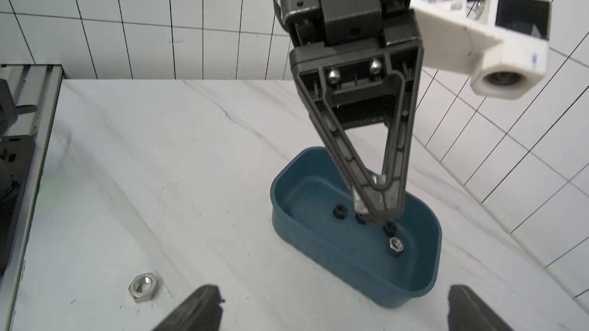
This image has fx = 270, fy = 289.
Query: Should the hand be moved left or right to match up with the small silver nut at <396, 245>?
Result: Right
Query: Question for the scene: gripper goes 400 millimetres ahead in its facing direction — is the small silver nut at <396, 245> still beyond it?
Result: Nope
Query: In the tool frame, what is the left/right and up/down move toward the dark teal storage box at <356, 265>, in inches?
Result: Right: 1.0 inches, down: 7.1 inches
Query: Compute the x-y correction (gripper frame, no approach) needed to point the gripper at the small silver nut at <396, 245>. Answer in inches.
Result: Right: 3.9 inches, down: 9.4 inches
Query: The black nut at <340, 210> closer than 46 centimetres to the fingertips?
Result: Yep
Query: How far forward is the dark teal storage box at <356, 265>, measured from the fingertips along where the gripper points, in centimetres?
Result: 17.1 centimetres
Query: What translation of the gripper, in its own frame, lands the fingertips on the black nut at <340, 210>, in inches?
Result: Right: 0.3 inches, down: 8.1 inches, forward: 11.8 inches
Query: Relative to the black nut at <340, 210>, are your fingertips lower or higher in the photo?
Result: Lower
